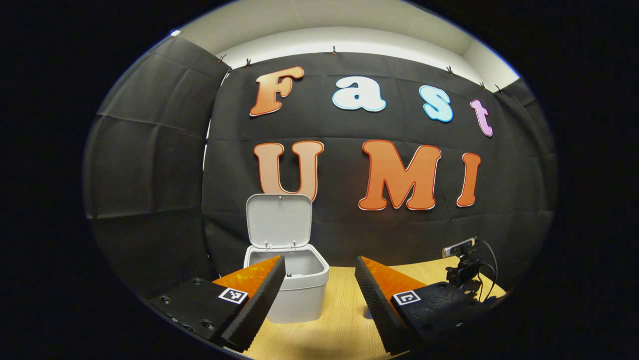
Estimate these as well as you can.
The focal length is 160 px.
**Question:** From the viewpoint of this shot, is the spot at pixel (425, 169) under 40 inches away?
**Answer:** Yes

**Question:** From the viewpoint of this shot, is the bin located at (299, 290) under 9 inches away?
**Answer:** No

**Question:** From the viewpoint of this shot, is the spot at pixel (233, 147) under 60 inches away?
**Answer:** Yes

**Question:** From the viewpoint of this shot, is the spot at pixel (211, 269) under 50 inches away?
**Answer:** Yes

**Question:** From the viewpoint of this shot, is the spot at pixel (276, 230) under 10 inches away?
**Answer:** No

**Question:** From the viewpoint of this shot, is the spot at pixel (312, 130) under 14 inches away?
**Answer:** No

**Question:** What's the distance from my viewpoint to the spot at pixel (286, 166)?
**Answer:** 29.2 inches

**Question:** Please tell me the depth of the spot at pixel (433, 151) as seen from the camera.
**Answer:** 23.0 inches

